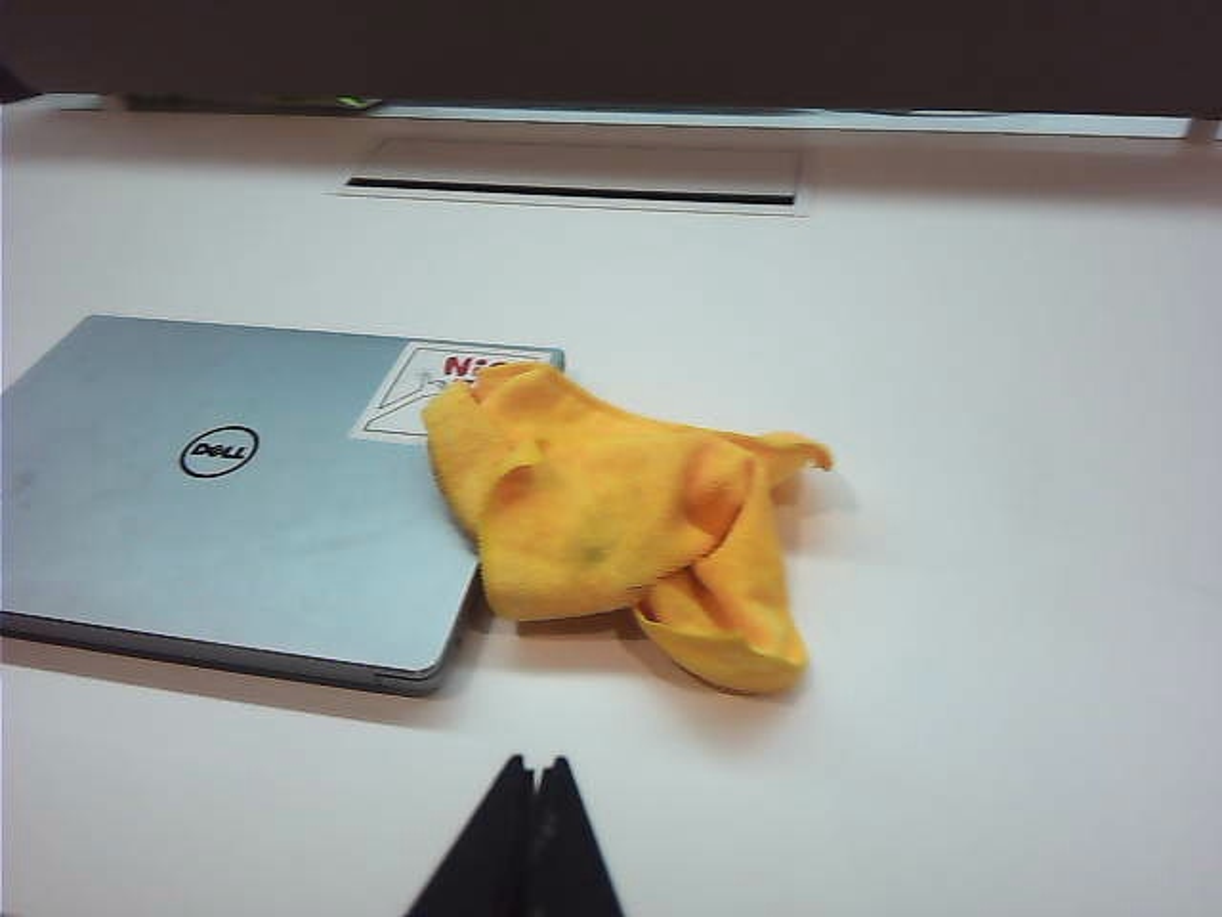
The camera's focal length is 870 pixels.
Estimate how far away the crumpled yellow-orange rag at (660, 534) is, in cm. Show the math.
Actual size: about 16.6 cm
Edge pixels: (434, 471), (785, 569)
Apparent size = sqrt((785 - 434)^2 + (569 - 471)^2) = 364 px
Depth = focal length * actual size / apparent size = 870 * 16.6 / 364 = 39.7 cm
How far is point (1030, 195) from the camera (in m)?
0.648
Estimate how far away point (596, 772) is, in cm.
33.9
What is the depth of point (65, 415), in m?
0.494
